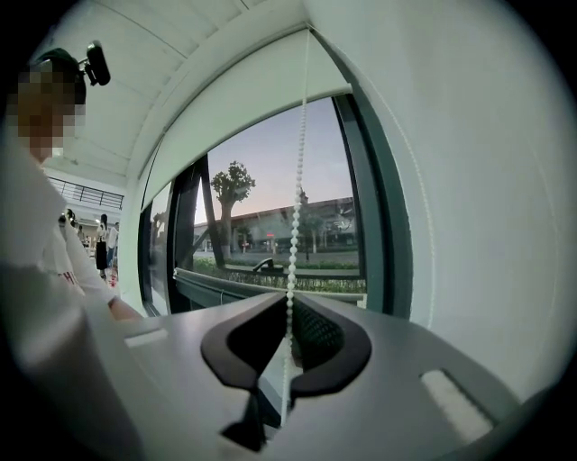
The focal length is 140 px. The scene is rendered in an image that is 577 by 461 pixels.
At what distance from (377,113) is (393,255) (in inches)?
11.07

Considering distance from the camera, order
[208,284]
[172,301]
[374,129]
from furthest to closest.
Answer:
[172,301] > [208,284] > [374,129]

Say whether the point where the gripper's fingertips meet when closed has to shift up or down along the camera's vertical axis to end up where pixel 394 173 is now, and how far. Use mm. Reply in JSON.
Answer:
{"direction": "up", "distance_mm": 146}

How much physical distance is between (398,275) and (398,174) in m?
0.167

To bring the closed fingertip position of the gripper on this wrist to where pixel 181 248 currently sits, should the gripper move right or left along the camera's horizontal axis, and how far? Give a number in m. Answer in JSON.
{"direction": "left", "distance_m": 0.535}

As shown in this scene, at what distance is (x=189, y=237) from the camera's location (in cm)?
56.0

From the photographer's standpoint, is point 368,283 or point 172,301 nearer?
point 368,283

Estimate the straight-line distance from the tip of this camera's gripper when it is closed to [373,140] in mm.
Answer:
295

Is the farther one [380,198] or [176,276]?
[176,276]

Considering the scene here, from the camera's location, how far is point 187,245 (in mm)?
560

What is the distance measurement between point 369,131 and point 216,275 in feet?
1.999

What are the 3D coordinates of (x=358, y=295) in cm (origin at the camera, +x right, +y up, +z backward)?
(12.7, -13.1, -22.8)

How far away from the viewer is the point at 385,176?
0.655 feet

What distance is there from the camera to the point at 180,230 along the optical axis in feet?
1.870

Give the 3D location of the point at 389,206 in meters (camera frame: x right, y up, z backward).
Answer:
(0.161, 0.034, -0.194)

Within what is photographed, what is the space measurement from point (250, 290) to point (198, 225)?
0.411m

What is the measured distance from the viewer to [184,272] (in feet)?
1.622

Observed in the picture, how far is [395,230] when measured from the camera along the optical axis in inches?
7.35

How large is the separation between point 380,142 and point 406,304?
0.288 m

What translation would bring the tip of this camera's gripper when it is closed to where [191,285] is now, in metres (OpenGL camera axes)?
(-0.396, -0.184, -0.343)

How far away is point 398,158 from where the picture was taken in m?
0.179

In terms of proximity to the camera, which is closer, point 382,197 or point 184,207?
point 382,197

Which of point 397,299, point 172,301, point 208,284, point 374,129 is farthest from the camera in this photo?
point 172,301

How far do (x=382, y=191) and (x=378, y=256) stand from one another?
0.115 meters

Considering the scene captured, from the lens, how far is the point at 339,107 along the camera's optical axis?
27.7 centimetres

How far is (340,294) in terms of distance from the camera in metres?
0.245

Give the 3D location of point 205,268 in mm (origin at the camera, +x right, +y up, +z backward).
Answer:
(-350, -168, -483)
